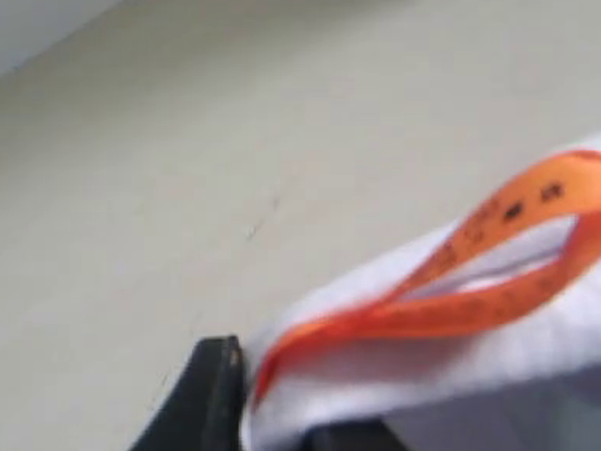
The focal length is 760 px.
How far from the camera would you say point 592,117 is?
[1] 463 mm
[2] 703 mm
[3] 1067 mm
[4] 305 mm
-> [1] 463 mm
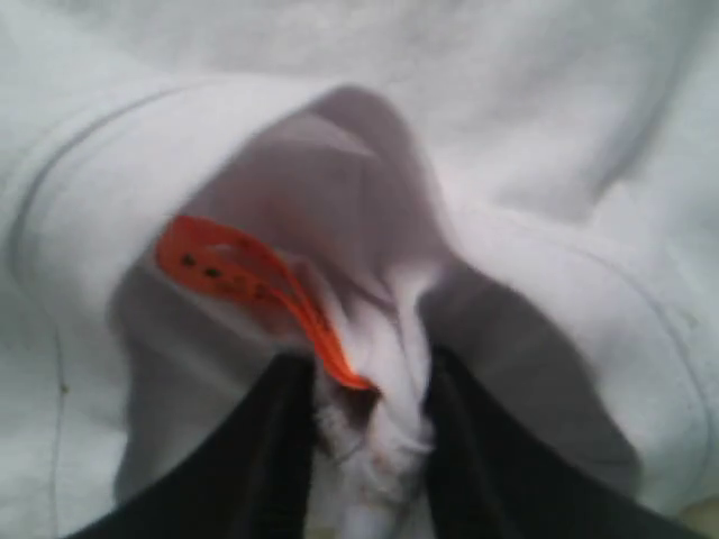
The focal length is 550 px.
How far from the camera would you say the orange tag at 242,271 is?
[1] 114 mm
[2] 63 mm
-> [1] 114 mm
